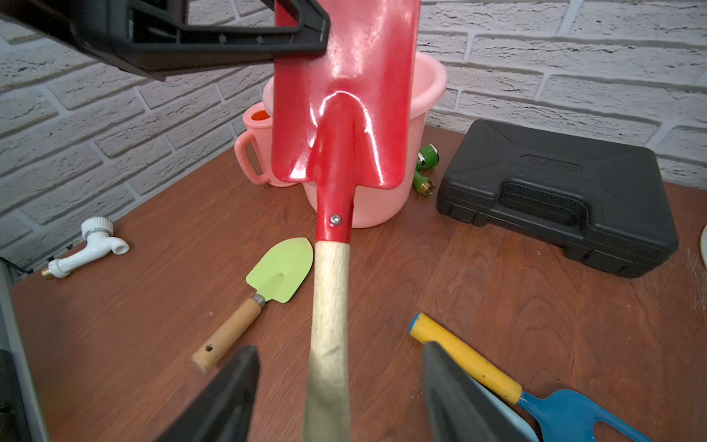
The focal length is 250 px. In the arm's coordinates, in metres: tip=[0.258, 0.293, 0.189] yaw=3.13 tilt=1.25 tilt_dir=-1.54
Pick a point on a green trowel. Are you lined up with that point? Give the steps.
Green trowel: pixel (276, 277)
Going straight down, the gripper lands at: (369, 430)
Gap right in the image ~ -0.119 m
Gap up in the image ~ 0.156 m
Image right, in the arm's axes = (cos(yaw), sin(yaw)) = (cos(3.13), sin(3.13)) = (-1.000, 0.012)
Image up, in the arm's axes = (-sin(yaw), cos(yaw)) = (-0.012, -1.000)
Move = gap right * image right + gap up * image up = -0.119 * (-1.000, 0.012) + 0.156 * (-0.012, -1.000) = (0.117, -0.157) m
New position = tip + move = (0.258, 0.293) + (0.117, -0.157) = (0.375, 0.136) m
Distance to move = sqrt(0.117**2 + (-0.157)**2) = 0.196 m
Lined up (within 0.02 m)? 0.196 >= 0.02, so no
